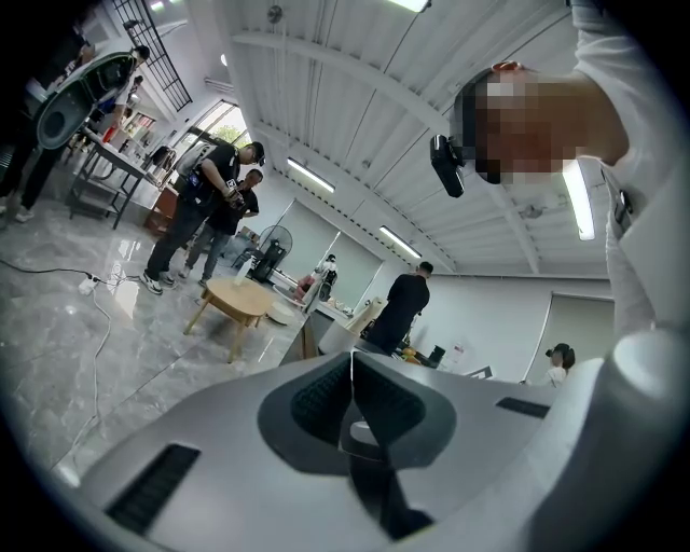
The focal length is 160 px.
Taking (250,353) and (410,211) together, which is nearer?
(250,353)

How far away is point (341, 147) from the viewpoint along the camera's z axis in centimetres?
231.4

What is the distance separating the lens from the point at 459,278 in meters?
3.405

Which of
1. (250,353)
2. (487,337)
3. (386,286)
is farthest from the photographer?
(386,286)

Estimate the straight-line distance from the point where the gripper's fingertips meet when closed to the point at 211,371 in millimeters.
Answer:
1350

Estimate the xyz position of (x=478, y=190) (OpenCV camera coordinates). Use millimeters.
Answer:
(1717, -1094, 1670)

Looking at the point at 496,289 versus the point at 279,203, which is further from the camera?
the point at 279,203

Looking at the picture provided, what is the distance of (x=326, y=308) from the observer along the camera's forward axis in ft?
15.148

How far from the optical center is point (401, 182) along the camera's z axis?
2.404m

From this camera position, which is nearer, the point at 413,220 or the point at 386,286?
the point at 413,220

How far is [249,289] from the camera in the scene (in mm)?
1460

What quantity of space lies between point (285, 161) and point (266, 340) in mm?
4162

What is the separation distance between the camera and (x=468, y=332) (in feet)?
8.240

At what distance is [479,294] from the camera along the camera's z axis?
8.990 feet

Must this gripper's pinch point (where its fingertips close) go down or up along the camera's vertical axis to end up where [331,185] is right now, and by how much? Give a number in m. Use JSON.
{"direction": "up", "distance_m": 1.811}

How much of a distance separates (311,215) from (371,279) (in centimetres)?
268.4

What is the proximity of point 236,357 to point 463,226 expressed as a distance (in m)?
3.563

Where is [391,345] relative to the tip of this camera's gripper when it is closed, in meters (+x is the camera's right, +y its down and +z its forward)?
(0.468, 0.740, 1.540)

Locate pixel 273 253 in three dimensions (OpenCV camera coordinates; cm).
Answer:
(-183.1, -46.6, 375.8)

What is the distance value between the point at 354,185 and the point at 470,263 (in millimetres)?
3039

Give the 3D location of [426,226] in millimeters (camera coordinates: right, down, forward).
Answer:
(1604, -943, 3079)

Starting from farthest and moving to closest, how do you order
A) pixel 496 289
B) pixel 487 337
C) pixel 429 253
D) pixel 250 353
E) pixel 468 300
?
1. pixel 429 253
2. pixel 468 300
3. pixel 496 289
4. pixel 487 337
5. pixel 250 353

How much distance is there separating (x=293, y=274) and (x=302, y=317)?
1.718 meters

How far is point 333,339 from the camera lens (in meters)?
0.396

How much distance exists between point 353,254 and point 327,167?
259.5cm

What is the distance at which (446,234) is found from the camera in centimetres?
289.5

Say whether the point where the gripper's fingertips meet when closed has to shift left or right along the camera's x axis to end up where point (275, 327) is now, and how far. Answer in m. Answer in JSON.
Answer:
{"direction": "left", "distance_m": 1.036}
